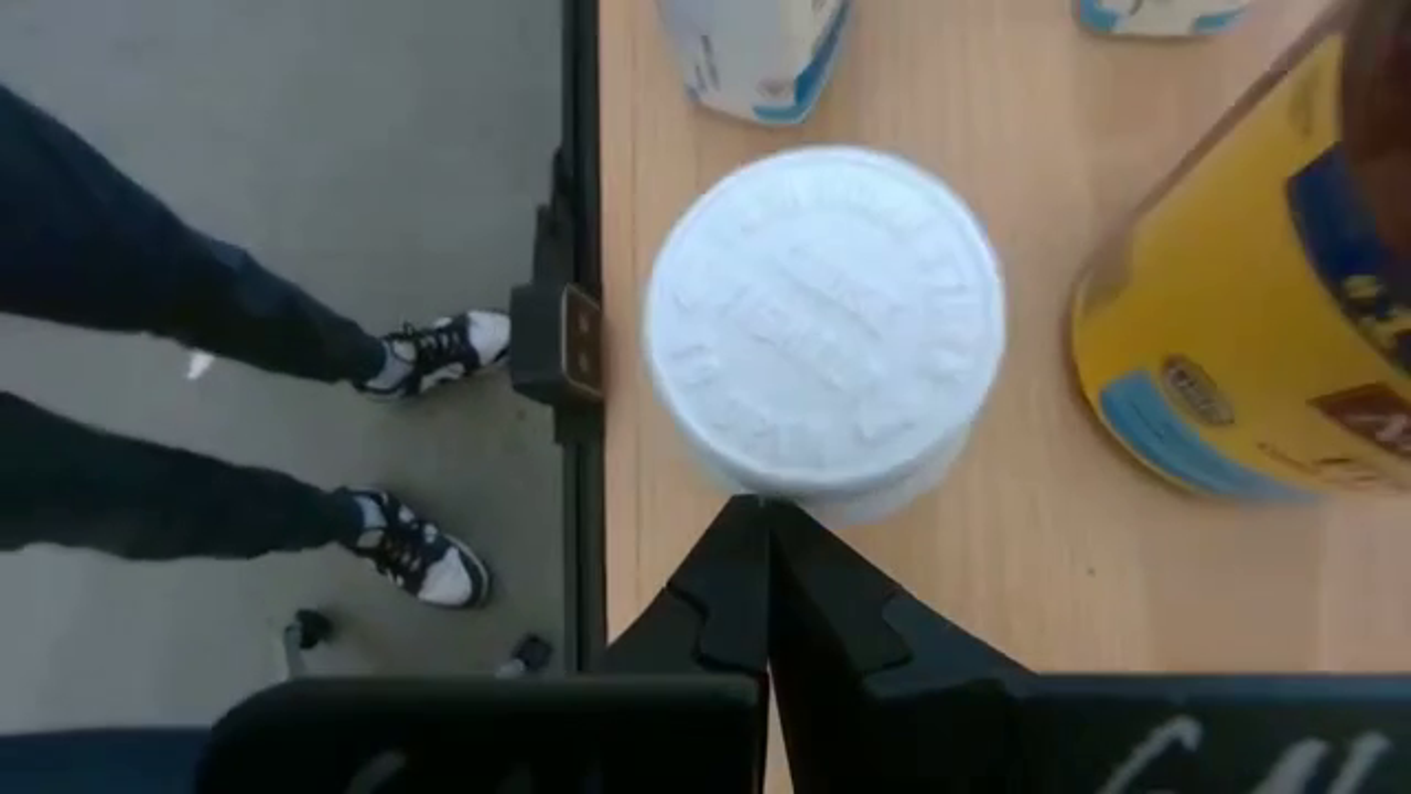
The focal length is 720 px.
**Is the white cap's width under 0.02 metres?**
No

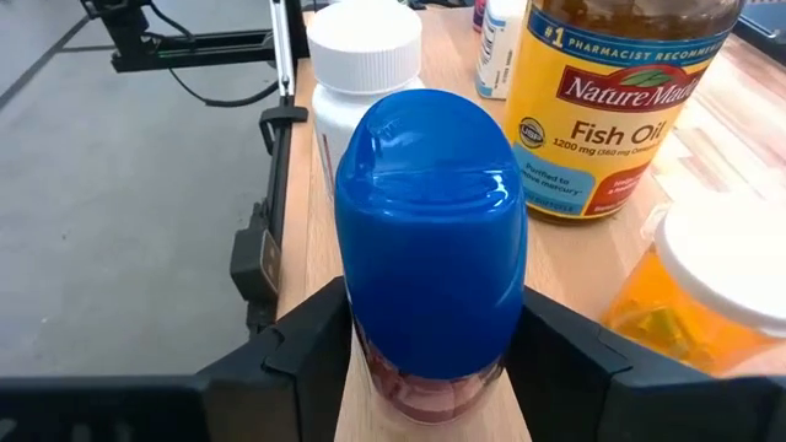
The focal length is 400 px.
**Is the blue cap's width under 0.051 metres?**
Yes

